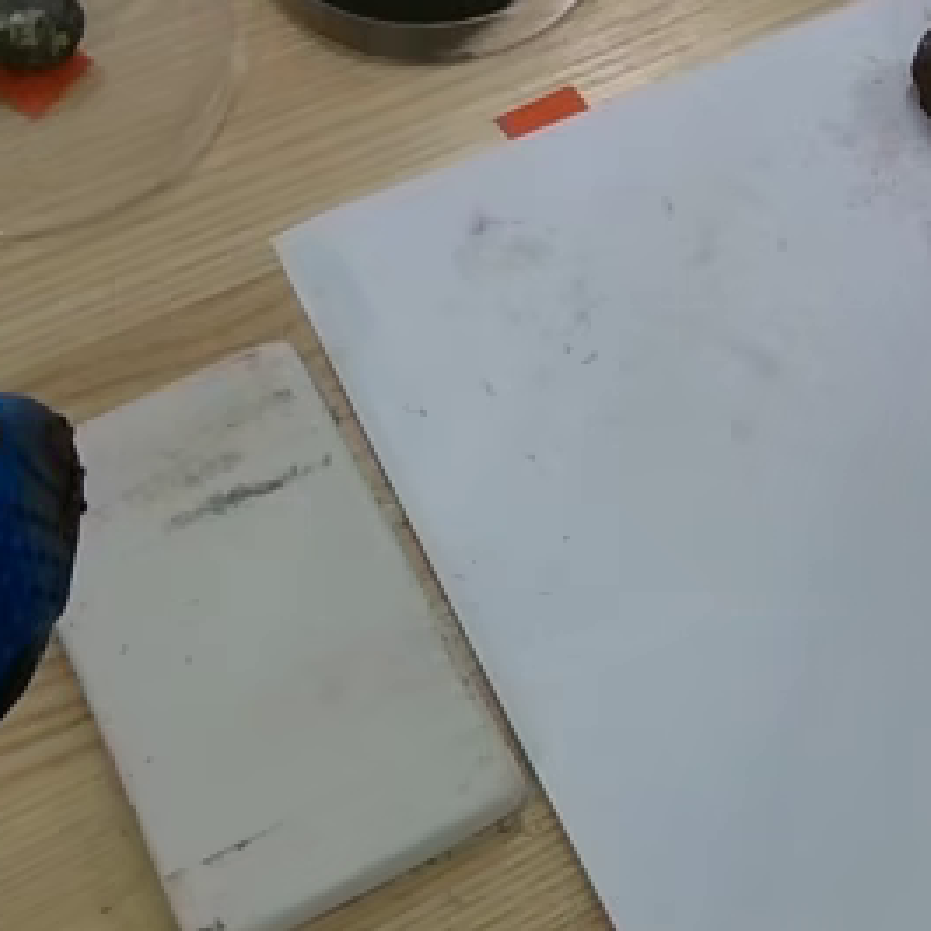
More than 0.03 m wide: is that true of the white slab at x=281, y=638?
Yes.
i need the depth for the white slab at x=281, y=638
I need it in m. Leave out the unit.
0.251
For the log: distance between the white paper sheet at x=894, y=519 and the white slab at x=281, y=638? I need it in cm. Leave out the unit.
12.1
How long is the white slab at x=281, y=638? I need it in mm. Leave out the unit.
104
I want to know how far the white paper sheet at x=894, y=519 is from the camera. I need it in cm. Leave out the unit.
27.1
